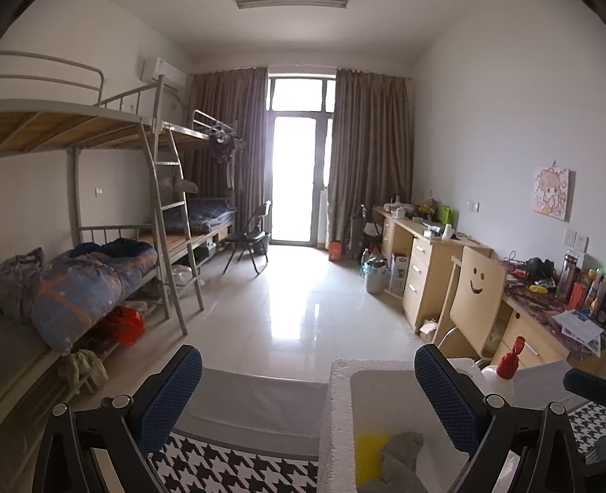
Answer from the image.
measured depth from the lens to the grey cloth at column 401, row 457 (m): 0.2
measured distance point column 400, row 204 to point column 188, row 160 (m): 3.0
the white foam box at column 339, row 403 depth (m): 0.2
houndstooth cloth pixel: column 238, row 482
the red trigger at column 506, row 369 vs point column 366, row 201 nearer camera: red trigger at column 506, row 369
